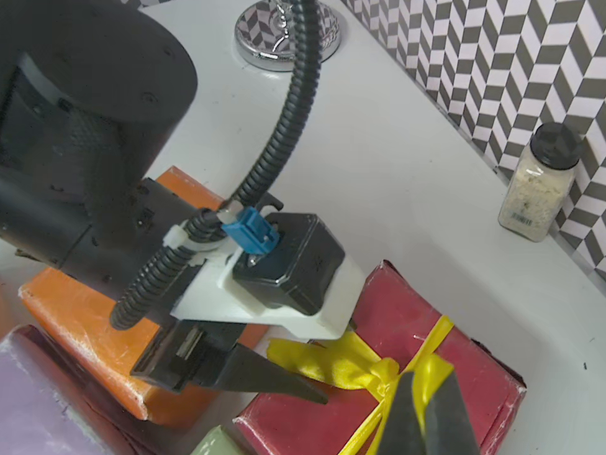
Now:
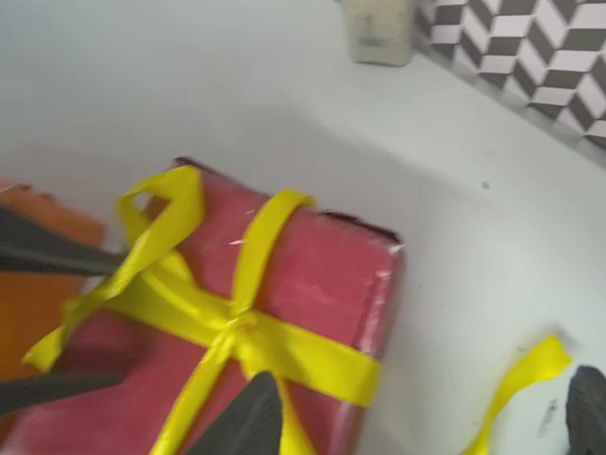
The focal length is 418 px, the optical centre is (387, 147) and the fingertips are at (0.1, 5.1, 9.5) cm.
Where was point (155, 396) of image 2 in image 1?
[340, 422]
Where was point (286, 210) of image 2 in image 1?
[449, 327]
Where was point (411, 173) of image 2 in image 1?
[525, 330]
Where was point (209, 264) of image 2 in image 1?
[391, 344]
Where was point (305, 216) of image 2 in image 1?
[460, 337]
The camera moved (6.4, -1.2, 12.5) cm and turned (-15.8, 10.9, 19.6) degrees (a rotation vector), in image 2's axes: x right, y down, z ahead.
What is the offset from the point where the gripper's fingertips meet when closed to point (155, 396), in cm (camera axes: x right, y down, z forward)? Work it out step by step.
Match in image 1: (340, 422)
Lens distortion: small
Without the rotation = (340, 422) rotated by (15.8, -10.9, -19.6) degrees = (337, 296)
Disparity in x = 337 − 155 = 182 px
Pixels from centre = 337 − 387 = -50 px
Depth = (focal length × move right − pixels from centre × move ahead) ÷ disparity = (418 × 6.4 − (-50) × 12.5) ÷ 182 = (2675.2 − (-625)) ÷ 182 = 3300.2 ÷ 182 = 18.1 cm
Right of the camera ≈ -10.1 cm
Down from the camera ≈ 10.0 cm
Offset = (right, down, depth) − fingertips = (-10.1, 10.0, 18.1) − (0.1, 5.1, 9.5) = (-10.2, 4.9, 8.6) cm
Would the fingertips close on that exact spot? no
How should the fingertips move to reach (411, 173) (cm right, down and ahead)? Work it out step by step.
Match in image 1: (525, 330)
Lens distortion: small, but non-square pixels can throw off triangulation
Depth by eye ≈ 32.5 cm
Right of the camera ≈ 1.9 cm
Down from the camera ≈ 1.8 cm
Offset = (right, down, depth) − fingertips = (1.9, 1.8, 32.5) − (0.1, 5.1, 9.5) = (1.8, -3.3, 23.0) cm
Would the fingertips close on that exact spot? no
